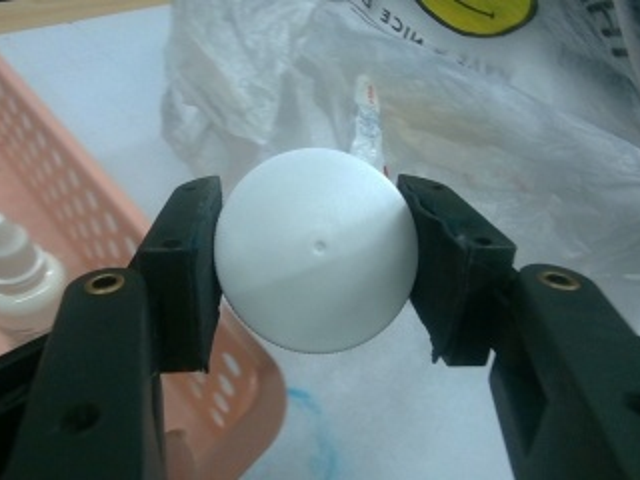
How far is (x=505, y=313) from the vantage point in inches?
2.64

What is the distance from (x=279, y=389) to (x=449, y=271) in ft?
0.238

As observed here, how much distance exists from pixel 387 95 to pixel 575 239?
0.191 m

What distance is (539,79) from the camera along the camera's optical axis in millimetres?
420

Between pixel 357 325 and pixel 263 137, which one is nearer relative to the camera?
pixel 357 325

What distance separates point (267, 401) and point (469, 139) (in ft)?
1.069

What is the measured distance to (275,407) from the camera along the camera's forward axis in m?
0.121

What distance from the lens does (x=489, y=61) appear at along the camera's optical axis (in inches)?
17.03

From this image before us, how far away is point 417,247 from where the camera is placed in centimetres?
8.2

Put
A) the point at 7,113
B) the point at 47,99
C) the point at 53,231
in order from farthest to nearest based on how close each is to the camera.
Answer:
1. the point at 47,99
2. the point at 53,231
3. the point at 7,113

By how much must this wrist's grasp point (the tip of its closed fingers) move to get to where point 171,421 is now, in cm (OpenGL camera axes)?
(-6.1, -8.4, -7.7)

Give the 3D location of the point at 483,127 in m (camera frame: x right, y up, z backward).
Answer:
(0.145, 0.101, -0.401)

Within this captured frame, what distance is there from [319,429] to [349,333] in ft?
0.459

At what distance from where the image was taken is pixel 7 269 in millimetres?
140

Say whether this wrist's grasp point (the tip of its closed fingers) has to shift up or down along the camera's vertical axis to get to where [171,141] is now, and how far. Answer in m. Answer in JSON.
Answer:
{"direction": "up", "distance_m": 0.066}

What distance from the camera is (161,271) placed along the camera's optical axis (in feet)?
0.218

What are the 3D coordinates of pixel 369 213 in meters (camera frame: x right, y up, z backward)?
(0.009, 0.005, -0.080)

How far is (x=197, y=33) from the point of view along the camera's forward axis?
0.360 m

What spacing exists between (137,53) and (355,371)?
316mm

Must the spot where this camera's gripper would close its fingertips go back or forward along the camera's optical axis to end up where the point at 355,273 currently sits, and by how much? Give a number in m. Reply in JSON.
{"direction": "back", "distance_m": 0.030}

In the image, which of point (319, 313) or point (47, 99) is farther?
point (47, 99)

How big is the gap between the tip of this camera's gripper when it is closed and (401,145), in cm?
26.4

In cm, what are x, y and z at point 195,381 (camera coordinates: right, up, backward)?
(-5.1, -5.7, -17.2)

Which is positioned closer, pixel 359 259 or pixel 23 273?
pixel 359 259

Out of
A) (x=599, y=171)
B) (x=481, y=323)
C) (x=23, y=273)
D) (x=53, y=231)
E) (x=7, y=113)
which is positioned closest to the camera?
(x=481, y=323)

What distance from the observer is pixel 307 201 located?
7.9 cm

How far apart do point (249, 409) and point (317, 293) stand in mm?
59
